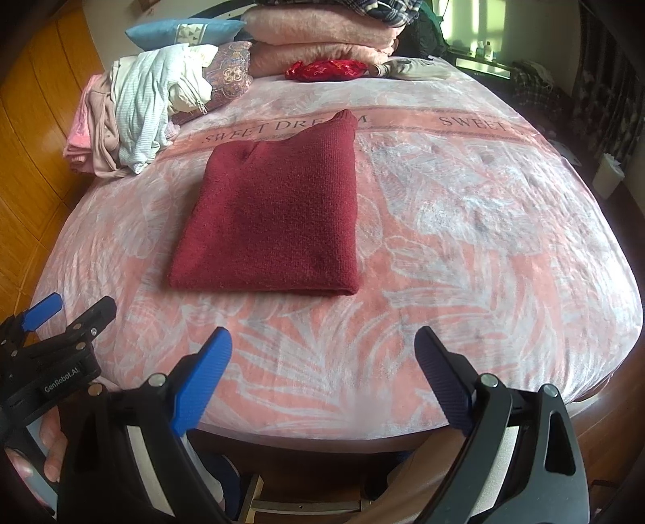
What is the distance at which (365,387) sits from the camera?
0.213 meters

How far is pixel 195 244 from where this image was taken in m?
0.282

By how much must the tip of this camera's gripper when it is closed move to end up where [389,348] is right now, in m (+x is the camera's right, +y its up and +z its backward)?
(0.063, -0.046, -0.099)

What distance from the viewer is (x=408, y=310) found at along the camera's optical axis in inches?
9.60

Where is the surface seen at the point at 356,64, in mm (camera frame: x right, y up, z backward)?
(112, 700, -650)

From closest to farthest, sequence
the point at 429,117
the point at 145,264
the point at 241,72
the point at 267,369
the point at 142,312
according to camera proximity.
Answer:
1. the point at 267,369
2. the point at 142,312
3. the point at 145,264
4. the point at 429,117
5. the point at 241,72

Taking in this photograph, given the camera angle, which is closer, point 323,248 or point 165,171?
point 323,248

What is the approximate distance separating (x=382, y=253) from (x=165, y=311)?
303mm

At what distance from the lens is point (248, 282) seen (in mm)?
258

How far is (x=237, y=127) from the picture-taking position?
1.775 ft

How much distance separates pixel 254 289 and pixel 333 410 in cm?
15.2

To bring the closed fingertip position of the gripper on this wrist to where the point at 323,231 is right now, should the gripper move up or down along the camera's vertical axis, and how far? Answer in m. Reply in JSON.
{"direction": "up", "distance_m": 0.071}

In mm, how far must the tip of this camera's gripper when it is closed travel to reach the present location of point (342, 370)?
117

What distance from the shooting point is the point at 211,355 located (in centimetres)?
9.5

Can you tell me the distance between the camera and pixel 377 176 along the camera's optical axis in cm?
35.6

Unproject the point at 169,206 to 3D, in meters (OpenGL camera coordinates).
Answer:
(-0.309, 0.117, -0.413)

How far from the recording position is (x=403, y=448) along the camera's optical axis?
0.188 m

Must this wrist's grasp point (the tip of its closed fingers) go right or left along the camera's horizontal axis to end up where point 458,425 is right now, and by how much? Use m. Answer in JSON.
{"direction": "right", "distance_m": 0.047}

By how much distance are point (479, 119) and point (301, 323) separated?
23.82 inches

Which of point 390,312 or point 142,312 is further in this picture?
point 142,312

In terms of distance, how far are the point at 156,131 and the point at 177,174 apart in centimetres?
24.5

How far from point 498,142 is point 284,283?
51.4 cm

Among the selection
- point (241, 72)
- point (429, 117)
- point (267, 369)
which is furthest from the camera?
point (241, 72)

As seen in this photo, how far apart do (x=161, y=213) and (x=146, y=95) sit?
44.6 cm

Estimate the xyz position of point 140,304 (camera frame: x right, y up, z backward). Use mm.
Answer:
(-287, -62, -306)

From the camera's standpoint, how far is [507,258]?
0.817ft

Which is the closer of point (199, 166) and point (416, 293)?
point (416, 293)
